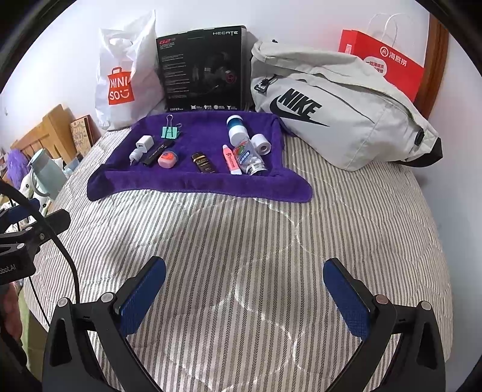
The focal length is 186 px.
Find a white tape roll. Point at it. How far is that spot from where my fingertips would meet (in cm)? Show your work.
Where the fingertips would meet: pixel (246, 256), depth ≈ 12.9 cm
White tape roll: pixel (261, 143), depth ≈ 31.0 cm
Forward = object depth − fingertip depth = 31.0 − 12.9 = 18.1 cm
Right of the fingertips ≈ 2.7 cm
Down from the fingertips ≈ -14.4 cm
Distance = √(forward² + right² + down²) = √(18.1² + 2.7² + (-14.4)²) = 23.3 cm
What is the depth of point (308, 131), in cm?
32.2
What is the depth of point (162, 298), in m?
0.187
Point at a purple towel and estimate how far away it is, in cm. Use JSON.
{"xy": [187, 180], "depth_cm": 26.2}
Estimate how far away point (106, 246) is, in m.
0.223
